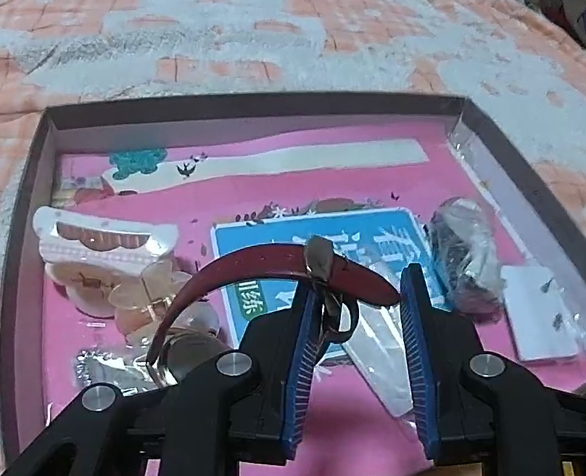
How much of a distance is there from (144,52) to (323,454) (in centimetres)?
32.9

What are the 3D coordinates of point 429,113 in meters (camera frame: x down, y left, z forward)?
(-0.093, -0.102, 0.314)

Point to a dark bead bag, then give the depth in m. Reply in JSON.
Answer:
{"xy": [459, 249], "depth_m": 0.222}

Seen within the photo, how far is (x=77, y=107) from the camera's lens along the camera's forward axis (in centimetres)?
23.9

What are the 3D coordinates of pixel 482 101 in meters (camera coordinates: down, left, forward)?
(-0.129, -0.180, 0.385)

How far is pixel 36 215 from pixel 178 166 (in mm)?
99

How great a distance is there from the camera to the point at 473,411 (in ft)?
0.224

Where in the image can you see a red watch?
[252, 274]

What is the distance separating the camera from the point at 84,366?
6.25 inches

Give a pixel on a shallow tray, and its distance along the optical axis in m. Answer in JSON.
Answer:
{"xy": [550, 212], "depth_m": 0.252}

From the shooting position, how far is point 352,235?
25.1cm

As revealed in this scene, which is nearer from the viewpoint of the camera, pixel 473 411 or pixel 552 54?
pixel 473 411

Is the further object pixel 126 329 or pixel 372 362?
pixel 372 362

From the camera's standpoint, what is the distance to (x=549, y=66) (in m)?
0.469

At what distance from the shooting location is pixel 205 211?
9.73 inches

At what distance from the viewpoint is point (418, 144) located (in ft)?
1.048

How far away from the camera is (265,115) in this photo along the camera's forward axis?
0.282 m

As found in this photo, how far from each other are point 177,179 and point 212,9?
10.13 inches

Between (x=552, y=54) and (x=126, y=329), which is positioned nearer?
(x=126, y=329)

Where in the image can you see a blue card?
(289, 233)
